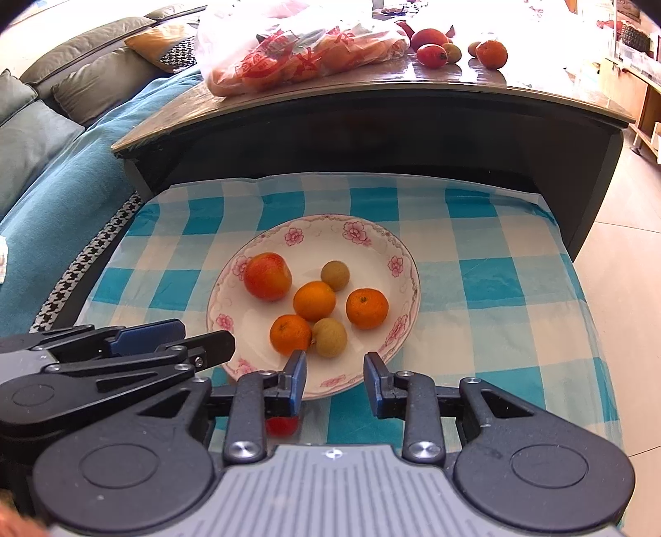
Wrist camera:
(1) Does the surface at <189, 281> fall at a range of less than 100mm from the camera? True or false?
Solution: False.
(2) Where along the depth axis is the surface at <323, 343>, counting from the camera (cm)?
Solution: Roughly 22.7cm.
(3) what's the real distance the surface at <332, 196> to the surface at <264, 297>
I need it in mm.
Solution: Roughly 156mm.
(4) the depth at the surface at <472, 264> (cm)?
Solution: Roughly 27.0cm.
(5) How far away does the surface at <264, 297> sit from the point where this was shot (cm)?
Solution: Roughly 26.8cm.
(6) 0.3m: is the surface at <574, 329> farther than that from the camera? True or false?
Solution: False.
